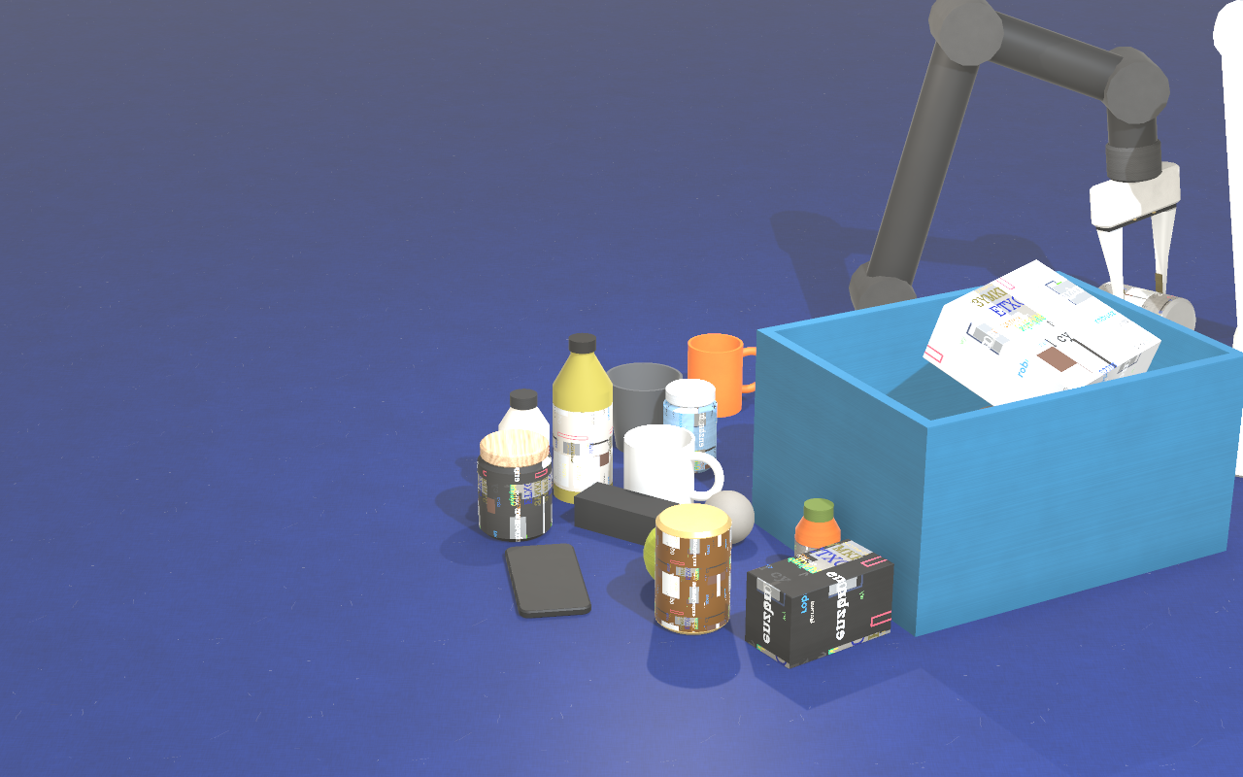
In this photo, does the bottle at pixel <582, 422> lie less than 490 centimeters from the point the shot was taken from? Answer: Yes
In this photo, does the can at pixel <692, 568> lie less than 350 centimeters from the point the shot was taken from? Answer: Yes
In this photo, does the point at <1116, 338> lie less than 100 centimeters from the point the shot was taken from? Answer: No
In this photo, does the box at pixel <1035, 338> lie less than 100 centimeters from the point the shot was taken from? Answer: No
In this photo, does the point at <749, 404> lie less than 570 centimeters from the point the shot was taken from? Answer: Yes
In this photo, does the block at pixel <618, 512> lie less than 300 centimeters from the point the shot was taken from? Answer: Yes
